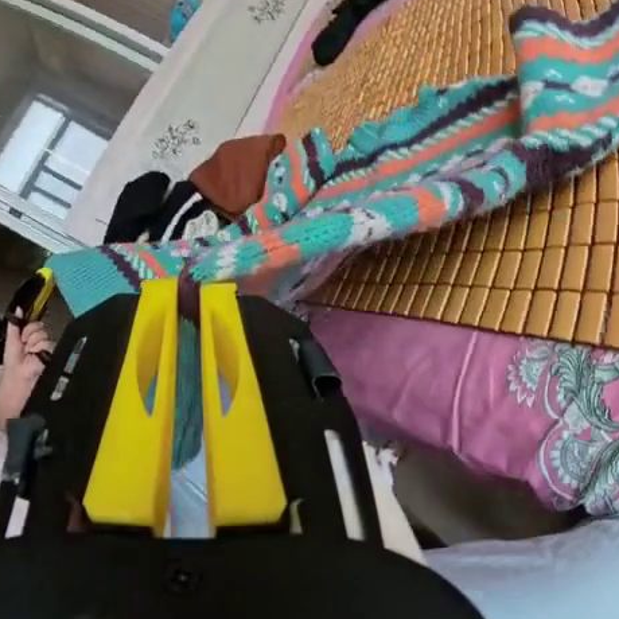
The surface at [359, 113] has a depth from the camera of 74.0 cm.
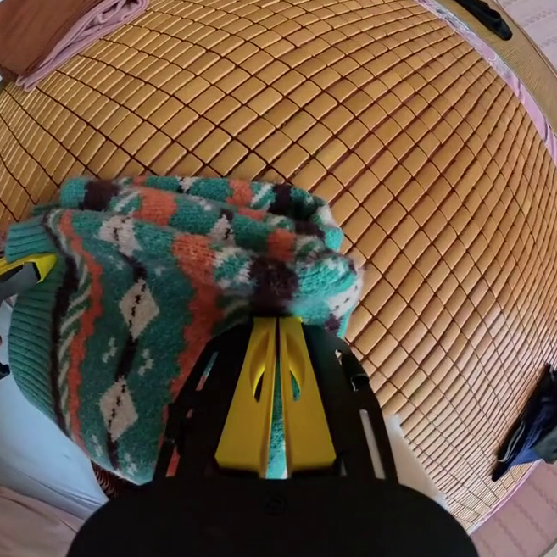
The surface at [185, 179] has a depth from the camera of 19.0 cm.
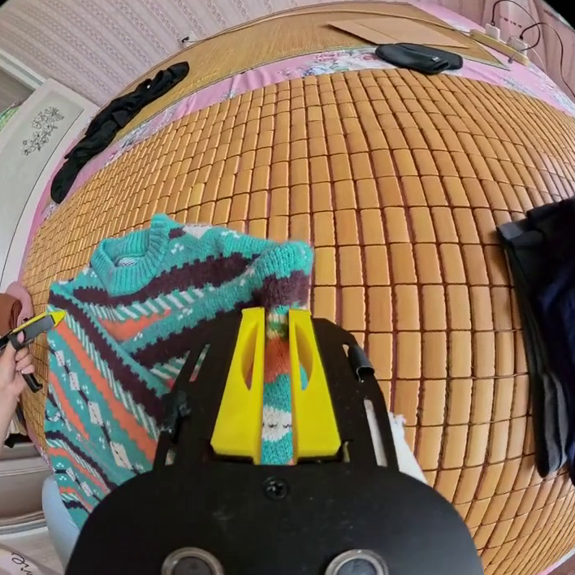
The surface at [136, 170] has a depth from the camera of 37.7 cm.
